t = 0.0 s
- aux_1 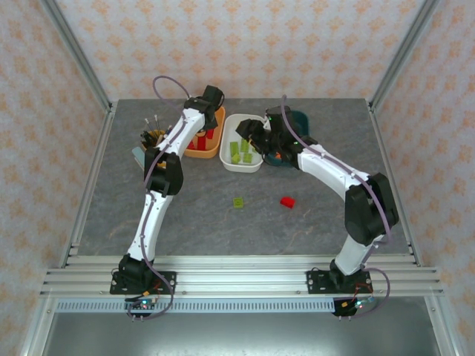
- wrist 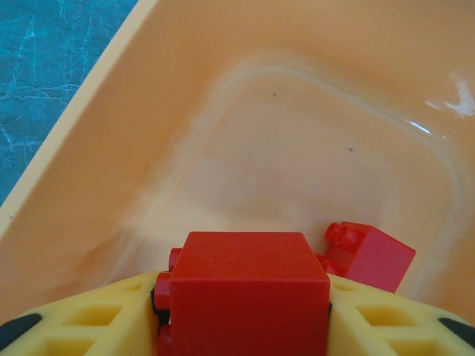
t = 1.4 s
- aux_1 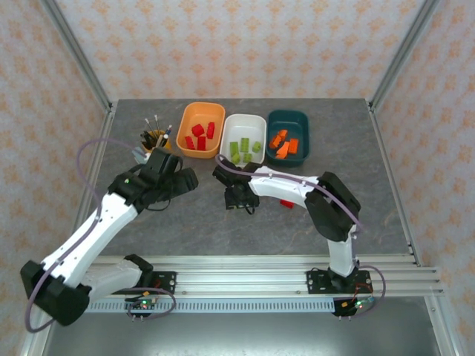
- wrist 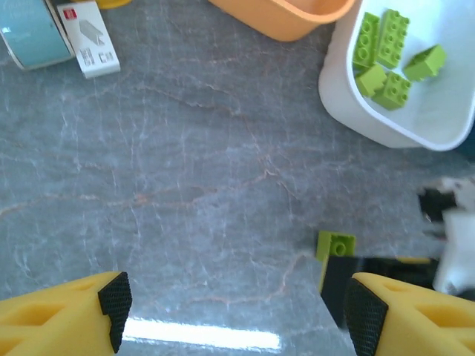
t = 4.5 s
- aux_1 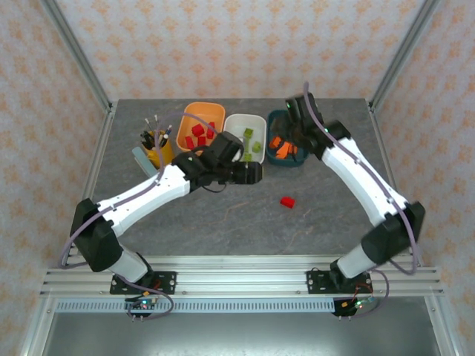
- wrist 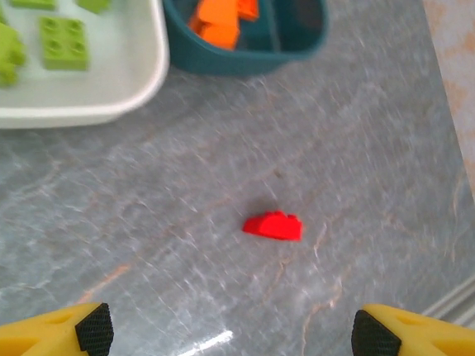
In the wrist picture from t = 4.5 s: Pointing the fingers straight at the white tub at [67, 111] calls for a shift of 10.1 cm to the left and 3.4 cm up.
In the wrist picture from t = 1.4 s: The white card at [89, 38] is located 23.7 cm from the end effector's fingertips.
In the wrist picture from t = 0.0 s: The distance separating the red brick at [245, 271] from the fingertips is 2.6 cm.
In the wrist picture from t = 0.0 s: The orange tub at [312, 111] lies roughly 9.2 cm from the fingertips.
